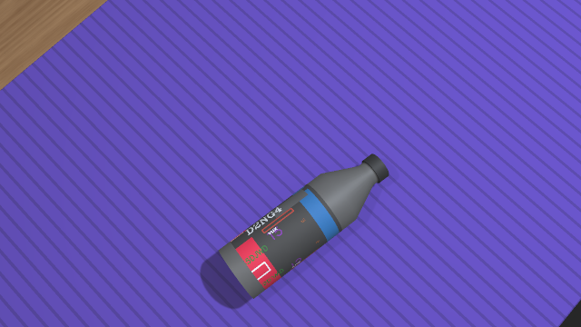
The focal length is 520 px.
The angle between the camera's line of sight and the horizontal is 76 degrees.
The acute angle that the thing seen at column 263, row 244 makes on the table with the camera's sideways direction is 37 degrees.
